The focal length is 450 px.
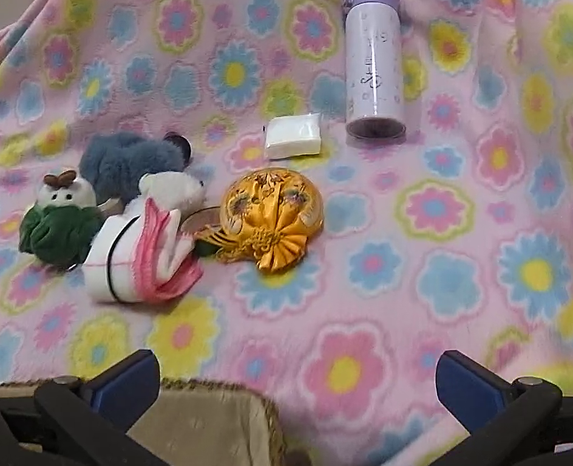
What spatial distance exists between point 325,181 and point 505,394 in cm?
35.3

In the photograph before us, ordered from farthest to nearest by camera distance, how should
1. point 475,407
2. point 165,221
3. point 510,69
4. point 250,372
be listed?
point 510,69, point 165,221, point 250,372, point 475,407

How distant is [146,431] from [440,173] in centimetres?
33.1

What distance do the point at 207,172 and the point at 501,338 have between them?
335 millimetres

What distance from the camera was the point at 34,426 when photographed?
0.242 feet

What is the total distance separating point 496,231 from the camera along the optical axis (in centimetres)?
33.1

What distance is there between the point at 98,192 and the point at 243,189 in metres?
0.17

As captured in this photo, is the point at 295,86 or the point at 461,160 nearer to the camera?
the point at 461,160

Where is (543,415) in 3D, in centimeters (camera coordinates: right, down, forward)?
(4.7, 3.4, 7.0)

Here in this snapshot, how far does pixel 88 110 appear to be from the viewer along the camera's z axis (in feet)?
1.74

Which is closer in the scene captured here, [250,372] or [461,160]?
[250,372]

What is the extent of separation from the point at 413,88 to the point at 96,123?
0.39 meters

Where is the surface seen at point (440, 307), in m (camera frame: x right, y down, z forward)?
(0.102, 0.049, 0.288)

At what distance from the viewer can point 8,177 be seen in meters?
0.51

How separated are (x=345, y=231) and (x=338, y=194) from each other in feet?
0.18

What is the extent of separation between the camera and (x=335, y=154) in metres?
0.47

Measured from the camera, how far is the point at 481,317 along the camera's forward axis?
0.906ft

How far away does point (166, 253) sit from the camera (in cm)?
31.6

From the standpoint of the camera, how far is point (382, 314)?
29.3cm

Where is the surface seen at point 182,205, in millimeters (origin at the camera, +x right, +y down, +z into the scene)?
(-89, -24, 382)

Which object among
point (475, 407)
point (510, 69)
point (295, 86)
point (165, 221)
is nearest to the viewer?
point (475, 407)

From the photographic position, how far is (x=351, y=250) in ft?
1.14

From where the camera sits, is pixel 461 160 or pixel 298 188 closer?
pixel 298 188
